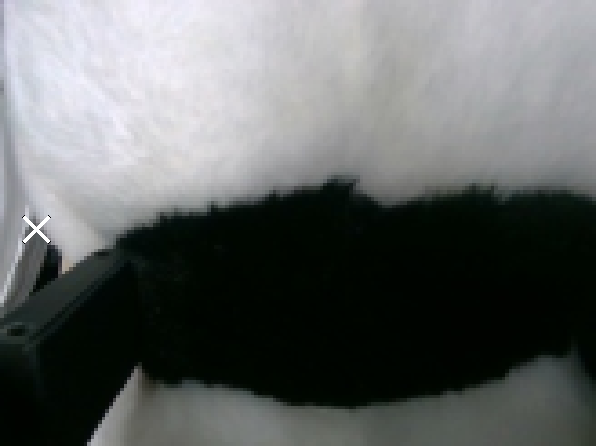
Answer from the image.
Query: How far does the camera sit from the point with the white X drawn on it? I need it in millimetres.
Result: 258 mm
